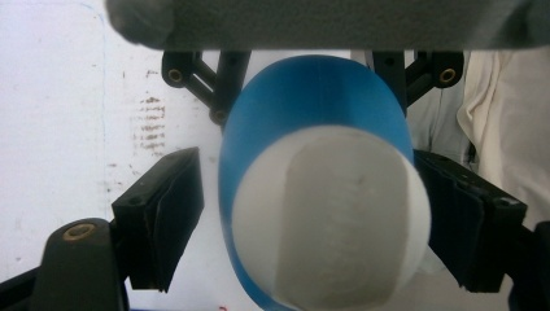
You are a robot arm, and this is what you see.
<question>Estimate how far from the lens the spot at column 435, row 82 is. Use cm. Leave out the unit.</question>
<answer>8.9</answer>
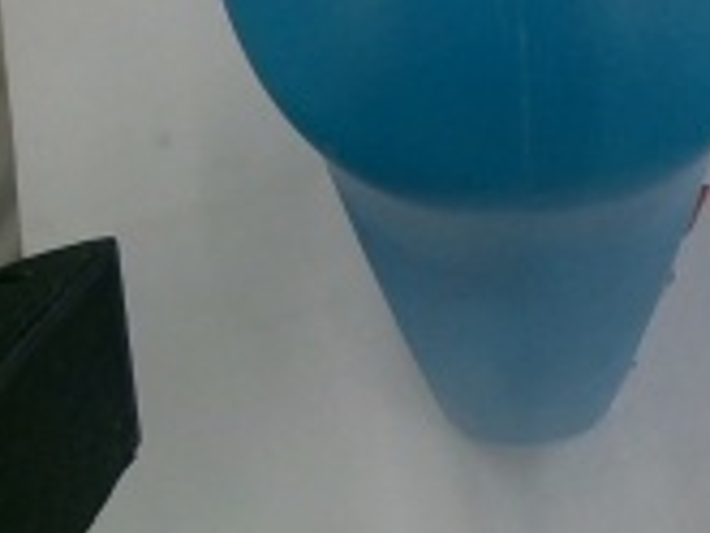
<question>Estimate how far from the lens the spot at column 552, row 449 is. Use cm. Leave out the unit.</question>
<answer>21.3</answer>
